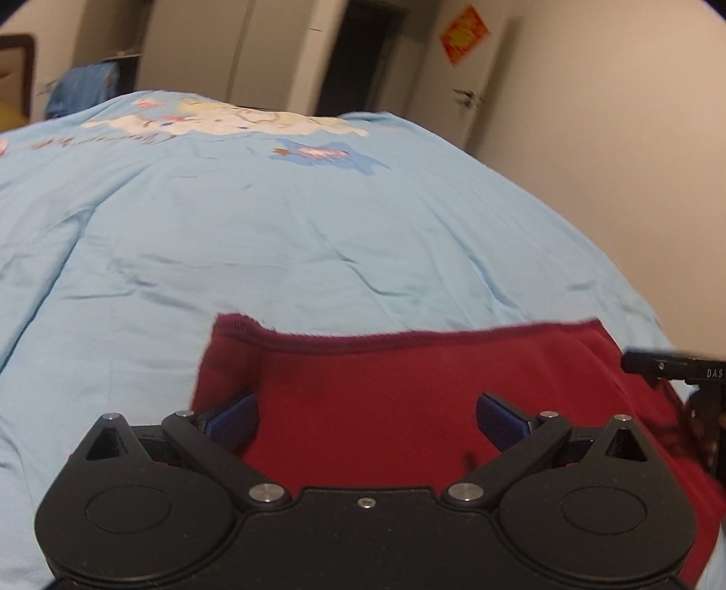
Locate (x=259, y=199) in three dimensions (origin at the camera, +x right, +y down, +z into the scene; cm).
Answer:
(-13.5, -13.9, 39.3)

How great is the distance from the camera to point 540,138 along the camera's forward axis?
1776 mm

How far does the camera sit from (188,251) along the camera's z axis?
0.264 meters

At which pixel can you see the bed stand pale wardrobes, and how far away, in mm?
(254, 49), 1904 mm

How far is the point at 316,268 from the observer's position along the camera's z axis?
298 millimetres

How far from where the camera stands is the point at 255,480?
0.064 m

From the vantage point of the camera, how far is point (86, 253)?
8.55 inches

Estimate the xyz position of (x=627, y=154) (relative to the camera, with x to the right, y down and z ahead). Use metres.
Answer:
(1.322, -0.798, 1.213)

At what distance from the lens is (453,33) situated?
187.6 cm

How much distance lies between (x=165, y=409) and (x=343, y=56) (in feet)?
14.565

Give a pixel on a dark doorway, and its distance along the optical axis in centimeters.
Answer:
[354, 55], 331.2 centimeters

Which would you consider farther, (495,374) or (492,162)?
(492,162)

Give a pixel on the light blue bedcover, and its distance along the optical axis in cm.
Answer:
(272,235), 32.6 cm

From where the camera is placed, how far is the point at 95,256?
0.219 meters

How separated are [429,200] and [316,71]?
2405mm

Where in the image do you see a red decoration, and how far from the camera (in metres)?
(467, 34), 1.757 metres

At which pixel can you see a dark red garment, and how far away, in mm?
(408, 385), 192 mm

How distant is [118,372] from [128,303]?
6.6cm

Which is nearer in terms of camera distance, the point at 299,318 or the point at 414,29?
the point at 299,318

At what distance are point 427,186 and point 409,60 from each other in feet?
11.846

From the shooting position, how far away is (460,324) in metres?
0.283

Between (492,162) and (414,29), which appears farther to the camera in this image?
(414,29)
